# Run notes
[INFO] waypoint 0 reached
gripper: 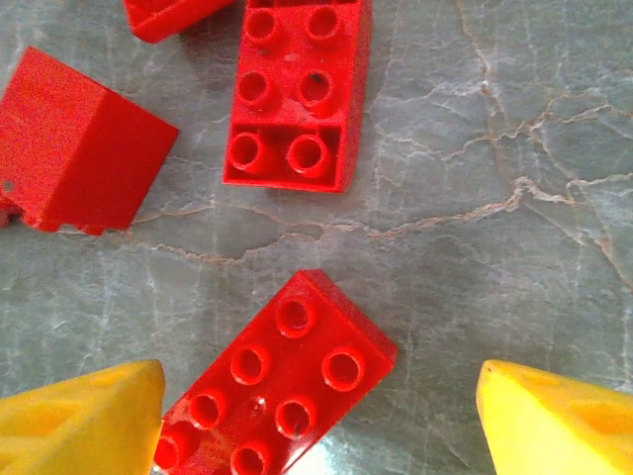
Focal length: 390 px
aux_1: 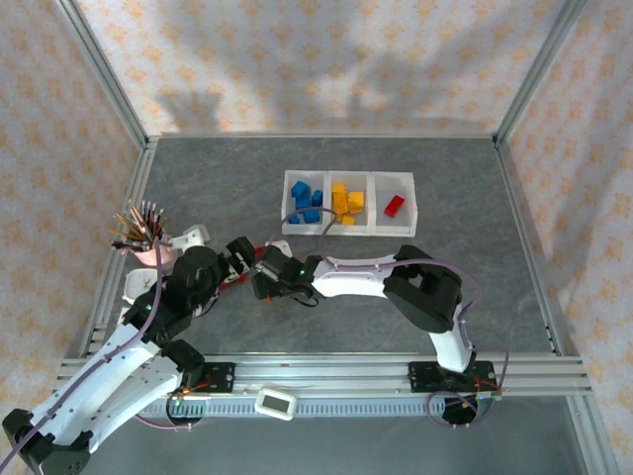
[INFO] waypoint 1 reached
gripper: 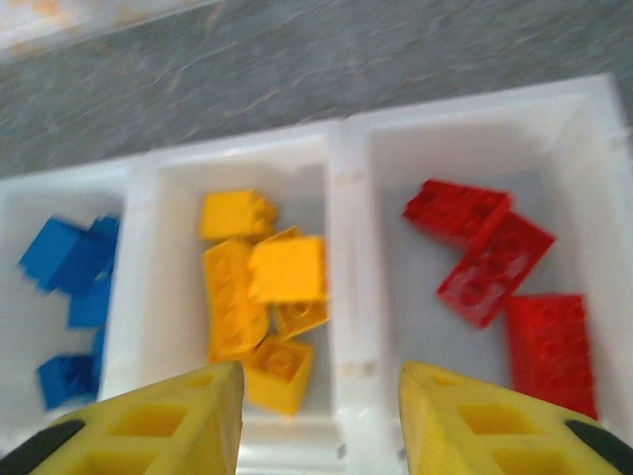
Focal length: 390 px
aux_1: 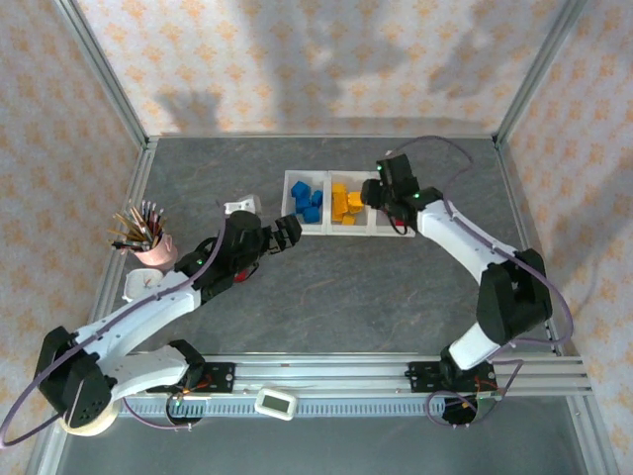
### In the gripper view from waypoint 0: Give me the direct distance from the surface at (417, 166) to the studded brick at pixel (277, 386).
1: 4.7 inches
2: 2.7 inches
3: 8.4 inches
2

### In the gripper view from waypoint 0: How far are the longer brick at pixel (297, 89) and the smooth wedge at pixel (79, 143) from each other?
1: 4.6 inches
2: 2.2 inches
2

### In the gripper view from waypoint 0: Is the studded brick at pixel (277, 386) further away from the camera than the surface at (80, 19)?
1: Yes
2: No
2

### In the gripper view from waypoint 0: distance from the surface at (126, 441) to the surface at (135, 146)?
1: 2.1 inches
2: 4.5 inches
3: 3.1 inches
3

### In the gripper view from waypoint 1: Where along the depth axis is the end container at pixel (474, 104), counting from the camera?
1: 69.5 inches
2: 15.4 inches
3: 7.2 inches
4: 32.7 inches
3

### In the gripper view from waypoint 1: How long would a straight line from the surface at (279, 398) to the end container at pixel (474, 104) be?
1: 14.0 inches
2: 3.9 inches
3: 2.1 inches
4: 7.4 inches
4

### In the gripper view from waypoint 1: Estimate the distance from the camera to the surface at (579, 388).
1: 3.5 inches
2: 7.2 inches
2

